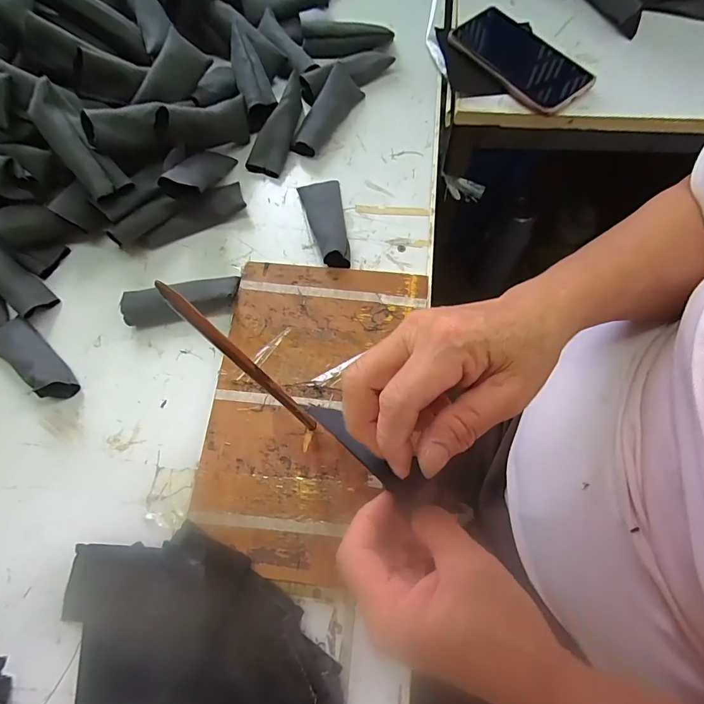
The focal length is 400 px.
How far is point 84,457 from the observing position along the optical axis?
13.75 inches

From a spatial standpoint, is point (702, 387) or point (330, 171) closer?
point (702, 387)

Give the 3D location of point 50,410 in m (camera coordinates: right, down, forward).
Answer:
(-0.274, 0.055, 0.366)

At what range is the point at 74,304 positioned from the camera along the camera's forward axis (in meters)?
0.406

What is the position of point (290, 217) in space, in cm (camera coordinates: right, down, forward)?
(-6.5, -13.9, 43.0)

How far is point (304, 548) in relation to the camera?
0.301m

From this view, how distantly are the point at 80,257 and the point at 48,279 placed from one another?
37mm

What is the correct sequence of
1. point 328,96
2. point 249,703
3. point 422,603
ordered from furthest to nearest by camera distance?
point 328,96 → point 249,703 → point 422,603

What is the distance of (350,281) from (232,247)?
131 mm

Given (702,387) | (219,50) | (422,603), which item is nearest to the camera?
(422,603)

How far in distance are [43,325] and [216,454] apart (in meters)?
0.230

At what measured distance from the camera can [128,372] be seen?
14.80 inches

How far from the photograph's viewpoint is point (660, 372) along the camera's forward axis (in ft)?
0.877

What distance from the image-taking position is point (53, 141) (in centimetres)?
37.4

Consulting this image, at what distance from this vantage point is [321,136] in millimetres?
437

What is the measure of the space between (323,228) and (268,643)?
0.342 m

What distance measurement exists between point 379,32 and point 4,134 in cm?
40.1

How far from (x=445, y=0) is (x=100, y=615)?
0.761 meters

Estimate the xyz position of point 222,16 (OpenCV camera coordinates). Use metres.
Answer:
(-0.148, -0.382, 0.486)

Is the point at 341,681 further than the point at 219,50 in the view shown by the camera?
No

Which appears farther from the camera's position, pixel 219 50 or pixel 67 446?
pixel 219 50

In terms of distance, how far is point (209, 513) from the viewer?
12.35 inches

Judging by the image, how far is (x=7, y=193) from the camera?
15.29 inches
